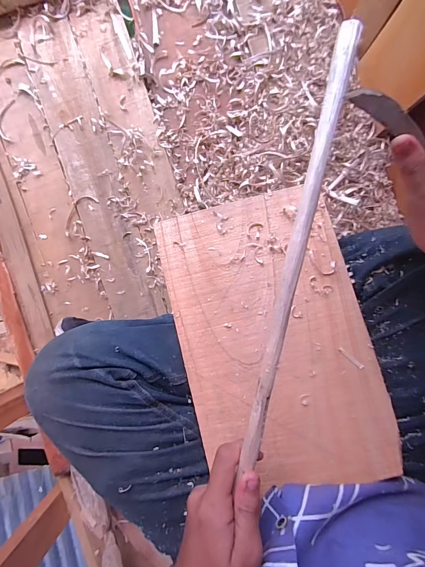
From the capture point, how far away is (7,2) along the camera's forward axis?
19.71 inches

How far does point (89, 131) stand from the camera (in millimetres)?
541

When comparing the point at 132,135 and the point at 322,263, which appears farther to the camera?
the point at 132,135

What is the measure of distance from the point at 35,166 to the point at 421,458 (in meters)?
0.691

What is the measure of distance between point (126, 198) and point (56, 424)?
363 mm

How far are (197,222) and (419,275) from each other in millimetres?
247

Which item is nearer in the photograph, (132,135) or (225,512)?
(225,512)

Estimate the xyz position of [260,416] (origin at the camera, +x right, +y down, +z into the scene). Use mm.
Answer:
(37, 103, 249)

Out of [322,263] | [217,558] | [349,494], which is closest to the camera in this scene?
[217,558]

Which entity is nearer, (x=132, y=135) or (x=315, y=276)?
(x=315, y=276)

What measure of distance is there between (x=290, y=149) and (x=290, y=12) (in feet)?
0.694

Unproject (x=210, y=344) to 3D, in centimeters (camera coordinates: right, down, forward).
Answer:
(-0.2, 6.9, 36.1)

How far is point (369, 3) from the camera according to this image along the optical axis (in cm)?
45.1

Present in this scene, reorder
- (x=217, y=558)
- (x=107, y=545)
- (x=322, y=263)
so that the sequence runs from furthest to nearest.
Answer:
(x=107, y=545) > (x=322, y=263) > (x=217, y=558)

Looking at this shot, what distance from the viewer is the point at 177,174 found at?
1.783 feet

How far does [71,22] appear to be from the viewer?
0.529 meters

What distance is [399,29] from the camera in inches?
15.95

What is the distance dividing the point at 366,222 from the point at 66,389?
1.629 feet

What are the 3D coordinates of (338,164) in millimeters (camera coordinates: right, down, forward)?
(204, -192, 521)

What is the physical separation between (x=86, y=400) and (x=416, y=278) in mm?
362

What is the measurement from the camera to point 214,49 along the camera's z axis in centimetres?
52.8

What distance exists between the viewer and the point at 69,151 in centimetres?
54.5

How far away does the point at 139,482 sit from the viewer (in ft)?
1.163
